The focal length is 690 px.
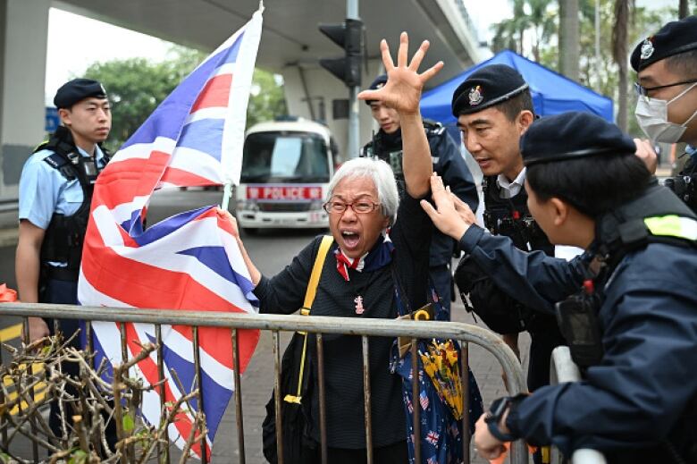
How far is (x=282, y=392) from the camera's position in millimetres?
2580

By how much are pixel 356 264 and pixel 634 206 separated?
118cm

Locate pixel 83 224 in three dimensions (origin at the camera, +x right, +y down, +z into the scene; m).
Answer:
(-1.30, -0.04, 3.39)

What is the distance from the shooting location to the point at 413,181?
7.61 ft

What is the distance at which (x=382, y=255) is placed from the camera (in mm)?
2580

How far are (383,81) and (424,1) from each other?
47.8 ft

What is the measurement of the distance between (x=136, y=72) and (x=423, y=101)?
52.5 metres

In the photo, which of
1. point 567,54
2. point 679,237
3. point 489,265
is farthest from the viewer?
point 567,54

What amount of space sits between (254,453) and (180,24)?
58.2 feet

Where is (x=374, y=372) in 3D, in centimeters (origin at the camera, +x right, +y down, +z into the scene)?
(9, 50, 245)

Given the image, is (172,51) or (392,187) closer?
(392,187)

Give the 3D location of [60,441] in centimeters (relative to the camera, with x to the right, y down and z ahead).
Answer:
(-88, 64, 211)

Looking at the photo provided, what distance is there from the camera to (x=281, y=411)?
8.30 ft

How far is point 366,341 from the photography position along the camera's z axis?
7.29 feet

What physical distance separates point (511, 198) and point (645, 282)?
1.22 meters

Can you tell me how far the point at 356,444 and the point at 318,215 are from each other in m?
13.1

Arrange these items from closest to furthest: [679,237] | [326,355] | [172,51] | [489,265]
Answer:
[679,237], [489,265], [326,355], [172,51]

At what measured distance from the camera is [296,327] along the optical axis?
223 cm

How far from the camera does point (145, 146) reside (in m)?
2.95

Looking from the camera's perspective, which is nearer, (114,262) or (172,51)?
(114,262)

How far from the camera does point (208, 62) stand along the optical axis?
3025 mm

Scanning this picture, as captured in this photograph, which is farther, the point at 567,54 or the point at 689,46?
the point at 567,54

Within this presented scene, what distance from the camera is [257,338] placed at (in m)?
2.72
